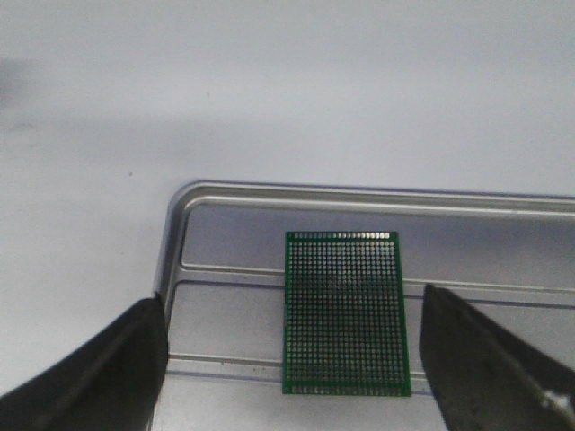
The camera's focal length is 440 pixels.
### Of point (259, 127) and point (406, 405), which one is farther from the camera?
point (259, 127)

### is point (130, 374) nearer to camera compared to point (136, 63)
Yes.

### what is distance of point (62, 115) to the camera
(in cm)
28.5

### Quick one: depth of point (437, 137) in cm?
26.5

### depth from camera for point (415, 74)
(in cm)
28.4

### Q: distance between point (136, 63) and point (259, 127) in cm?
9.9

